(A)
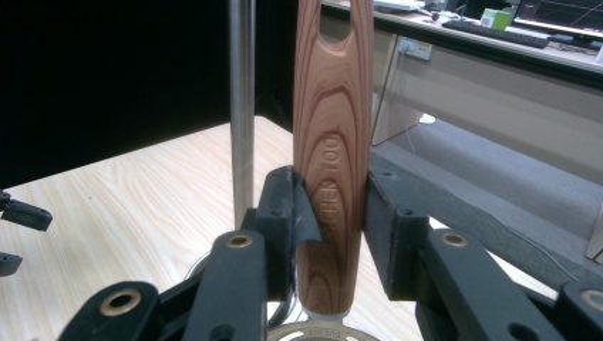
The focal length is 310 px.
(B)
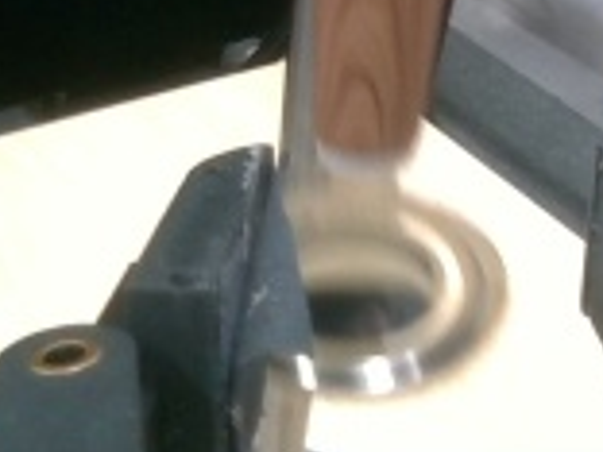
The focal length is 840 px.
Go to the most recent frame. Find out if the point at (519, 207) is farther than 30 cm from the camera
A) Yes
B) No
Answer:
A
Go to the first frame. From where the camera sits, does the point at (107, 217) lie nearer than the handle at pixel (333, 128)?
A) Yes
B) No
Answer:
B
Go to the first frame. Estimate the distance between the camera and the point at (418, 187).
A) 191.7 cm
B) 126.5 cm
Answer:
A
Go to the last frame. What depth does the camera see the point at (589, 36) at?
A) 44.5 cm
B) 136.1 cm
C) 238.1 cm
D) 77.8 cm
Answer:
C
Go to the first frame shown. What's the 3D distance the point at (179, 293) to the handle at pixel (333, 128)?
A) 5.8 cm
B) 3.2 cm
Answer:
A
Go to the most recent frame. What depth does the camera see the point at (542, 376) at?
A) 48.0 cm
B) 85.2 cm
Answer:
A
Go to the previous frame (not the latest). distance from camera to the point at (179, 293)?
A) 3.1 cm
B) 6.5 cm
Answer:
B
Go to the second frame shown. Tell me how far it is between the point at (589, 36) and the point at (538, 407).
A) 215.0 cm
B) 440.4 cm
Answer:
A
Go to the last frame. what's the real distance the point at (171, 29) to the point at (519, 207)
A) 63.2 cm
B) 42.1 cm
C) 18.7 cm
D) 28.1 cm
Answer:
A
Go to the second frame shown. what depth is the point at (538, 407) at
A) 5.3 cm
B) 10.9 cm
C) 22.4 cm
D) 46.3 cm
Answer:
D
